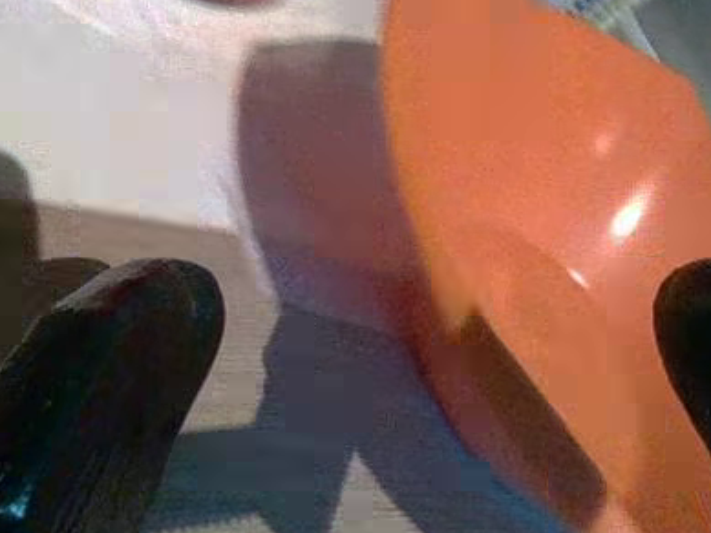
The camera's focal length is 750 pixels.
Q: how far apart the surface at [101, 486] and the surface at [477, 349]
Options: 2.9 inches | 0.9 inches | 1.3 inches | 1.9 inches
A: 2.9 inches
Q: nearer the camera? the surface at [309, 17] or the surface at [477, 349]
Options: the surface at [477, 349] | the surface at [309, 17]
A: the surface at [477, 349]
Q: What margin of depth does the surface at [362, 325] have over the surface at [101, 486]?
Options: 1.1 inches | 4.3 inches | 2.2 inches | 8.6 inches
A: 4.3 inches
